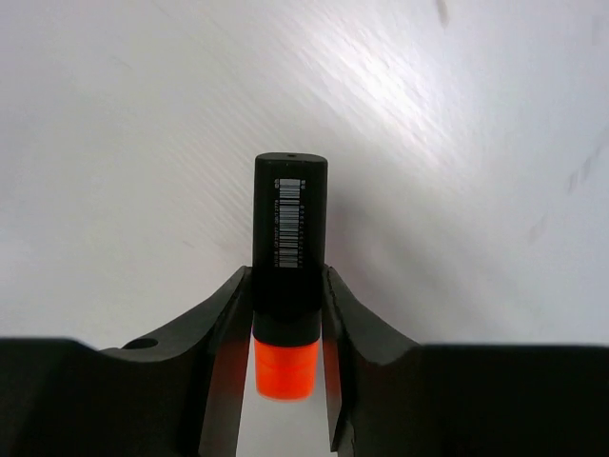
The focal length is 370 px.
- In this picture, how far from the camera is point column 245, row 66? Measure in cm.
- Roughly 20.8 centimetres.
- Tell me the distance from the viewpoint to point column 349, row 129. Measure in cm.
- About 20.5 centimetres from the camera.
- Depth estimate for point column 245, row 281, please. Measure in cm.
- The depth is 12.9 centimetres.
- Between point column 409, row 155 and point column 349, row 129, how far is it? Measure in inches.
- approx 1.4 inches
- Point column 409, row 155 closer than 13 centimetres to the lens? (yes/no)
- No
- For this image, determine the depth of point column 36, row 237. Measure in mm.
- Roughly 261 millimetres.
